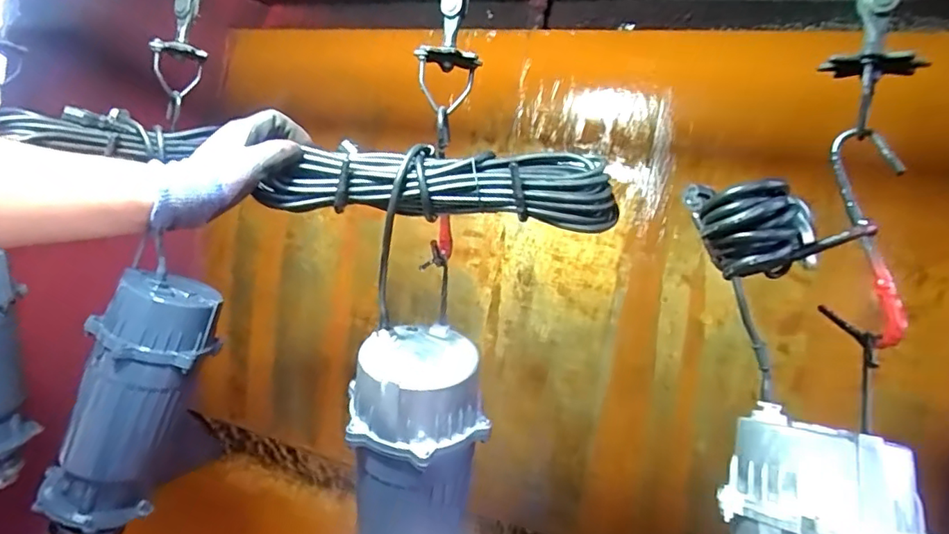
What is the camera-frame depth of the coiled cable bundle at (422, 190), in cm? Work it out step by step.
Edge pixels: (259, 183), (614, 192)
Actual size across the line of sight ~ 35.4 cm
Size in the image = sqrt((614 - 259)**2 + (192 - 183)**2) = 355 px
Focal length ~ 550 px
Distance = focal length * actual size / size in the image = 550 * 35.4 / 355 = 54.8 cm
